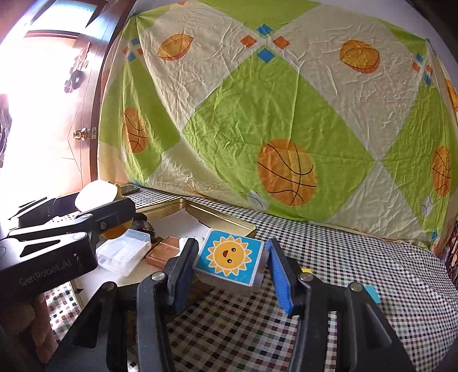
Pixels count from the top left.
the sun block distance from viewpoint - 0.099 m.
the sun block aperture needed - 0.041 m.
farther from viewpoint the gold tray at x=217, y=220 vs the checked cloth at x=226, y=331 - The gold tray.
